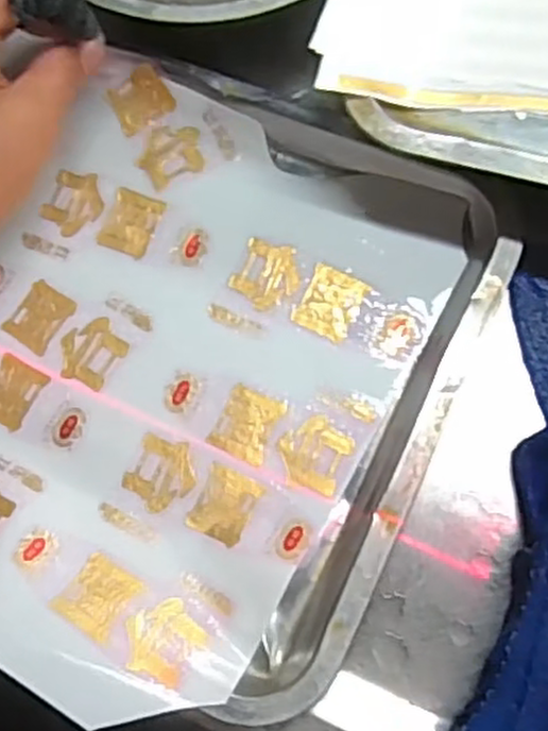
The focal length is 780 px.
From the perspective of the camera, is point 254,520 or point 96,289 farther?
point 96,289

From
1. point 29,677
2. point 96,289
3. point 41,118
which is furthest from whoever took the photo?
point 96,289

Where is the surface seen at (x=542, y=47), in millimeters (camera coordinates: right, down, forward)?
(109, -131, 332)

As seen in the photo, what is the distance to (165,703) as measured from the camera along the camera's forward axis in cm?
30.0

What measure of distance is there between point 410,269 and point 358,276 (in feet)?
0.076

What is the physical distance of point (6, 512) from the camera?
33.5cm

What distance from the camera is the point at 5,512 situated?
33.5 centimetres

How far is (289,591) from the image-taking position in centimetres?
32.0

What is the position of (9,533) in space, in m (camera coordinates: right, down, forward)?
(-0.116, 0.074, 0.331)

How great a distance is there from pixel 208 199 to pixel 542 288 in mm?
158

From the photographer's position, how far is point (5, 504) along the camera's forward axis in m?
0.338

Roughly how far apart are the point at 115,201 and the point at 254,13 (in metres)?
0.107

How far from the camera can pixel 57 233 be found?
0.380m

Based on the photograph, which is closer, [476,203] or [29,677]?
[29,677]

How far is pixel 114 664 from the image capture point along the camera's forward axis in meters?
0.307

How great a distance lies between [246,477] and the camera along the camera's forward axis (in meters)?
0.341

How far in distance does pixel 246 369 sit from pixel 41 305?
0.350 feet

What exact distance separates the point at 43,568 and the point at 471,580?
17.9 cm

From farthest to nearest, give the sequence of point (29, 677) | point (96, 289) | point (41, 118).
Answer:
point (96, 289) → point (41, 118) → point (29, 677)

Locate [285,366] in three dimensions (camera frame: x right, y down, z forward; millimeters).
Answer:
(4, 1, 352)

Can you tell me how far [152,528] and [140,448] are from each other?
37 mm

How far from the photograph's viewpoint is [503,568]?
0.322 meters
